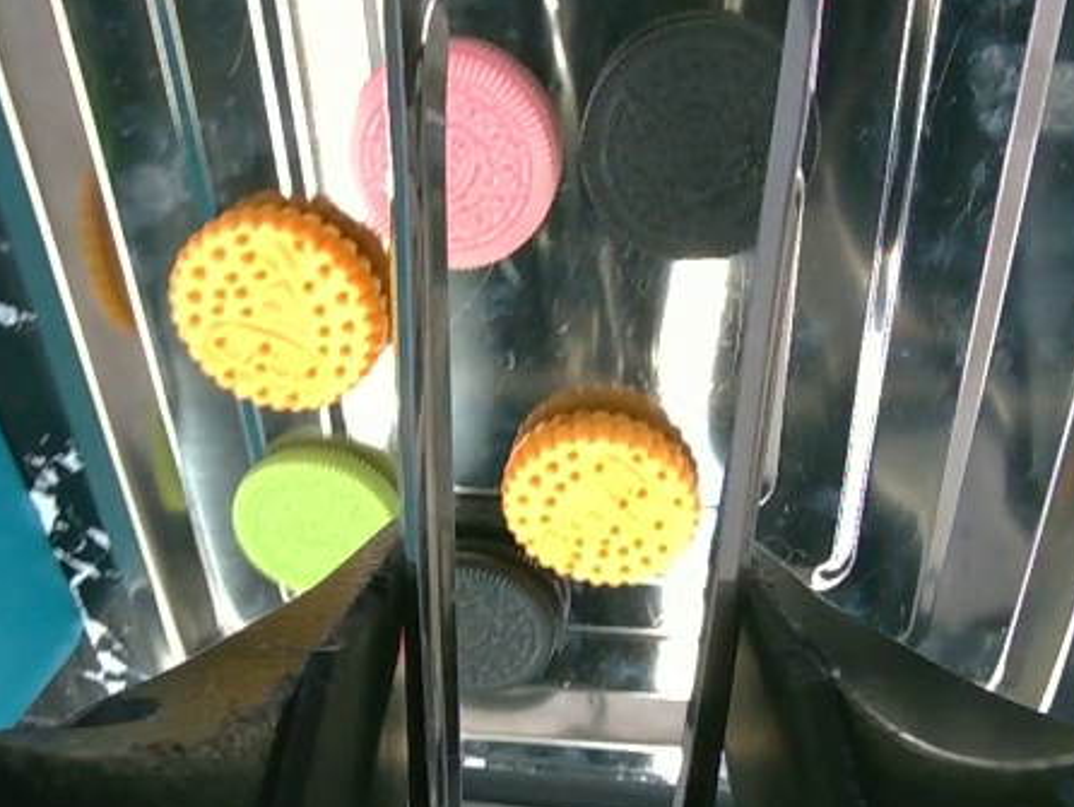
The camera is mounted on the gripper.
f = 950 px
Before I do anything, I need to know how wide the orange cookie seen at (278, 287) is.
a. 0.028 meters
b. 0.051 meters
b
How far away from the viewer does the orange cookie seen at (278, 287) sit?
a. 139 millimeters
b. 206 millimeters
b
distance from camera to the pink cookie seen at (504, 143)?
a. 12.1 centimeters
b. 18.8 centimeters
b
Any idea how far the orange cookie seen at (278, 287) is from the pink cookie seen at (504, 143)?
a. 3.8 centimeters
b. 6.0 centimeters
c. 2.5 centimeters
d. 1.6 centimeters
b
